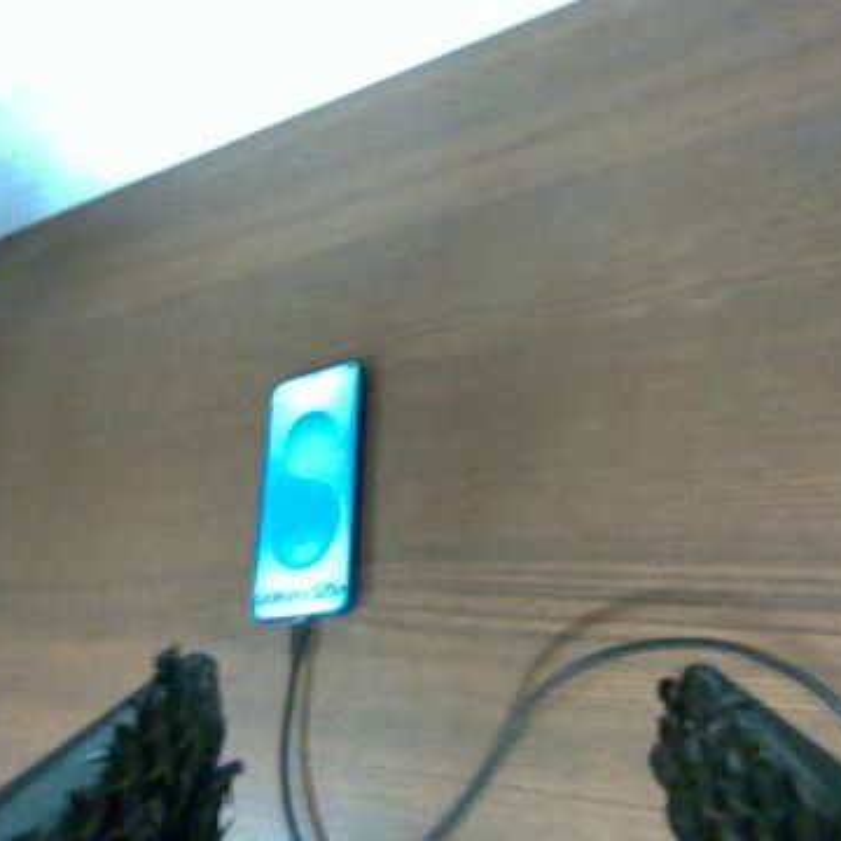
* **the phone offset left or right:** 9 cm left
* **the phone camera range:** 47 cm
